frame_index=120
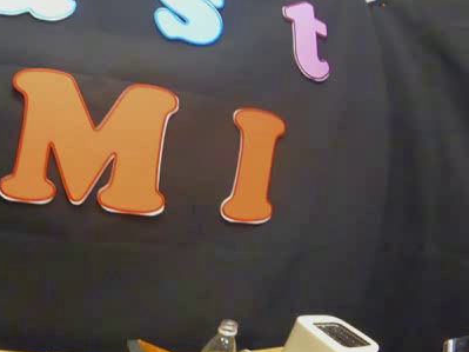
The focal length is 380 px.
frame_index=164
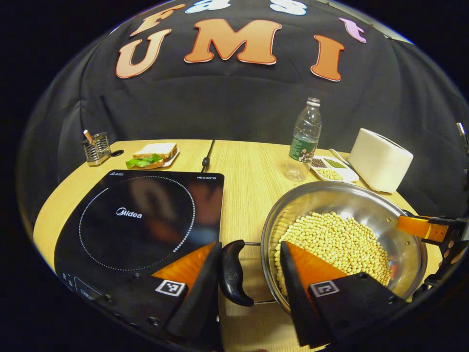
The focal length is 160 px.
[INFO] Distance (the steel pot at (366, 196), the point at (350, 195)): 4 cm.
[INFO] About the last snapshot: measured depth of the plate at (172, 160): 42 cm.
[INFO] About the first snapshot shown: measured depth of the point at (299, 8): 101 cm.
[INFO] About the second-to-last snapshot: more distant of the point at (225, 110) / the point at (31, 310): The point at (225, 110).
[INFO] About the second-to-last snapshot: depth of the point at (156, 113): 80 cm.
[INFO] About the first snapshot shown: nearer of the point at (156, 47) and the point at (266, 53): The point at (156, 47).
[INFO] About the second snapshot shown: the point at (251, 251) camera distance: 20 cm.
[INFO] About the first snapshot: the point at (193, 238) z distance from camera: 85 cm.
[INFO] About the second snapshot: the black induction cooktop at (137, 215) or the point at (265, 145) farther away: The point at (265, 145).
